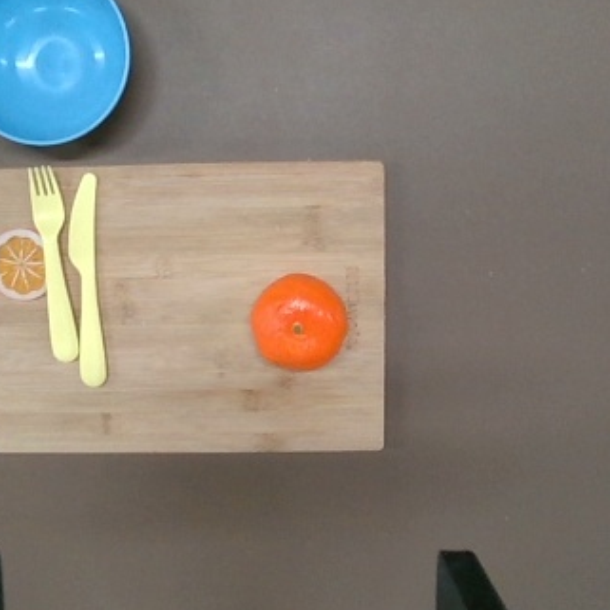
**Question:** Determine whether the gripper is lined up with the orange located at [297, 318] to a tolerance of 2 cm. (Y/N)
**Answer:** N

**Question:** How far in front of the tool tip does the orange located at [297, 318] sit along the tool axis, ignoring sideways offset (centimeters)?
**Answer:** 38.0 cm

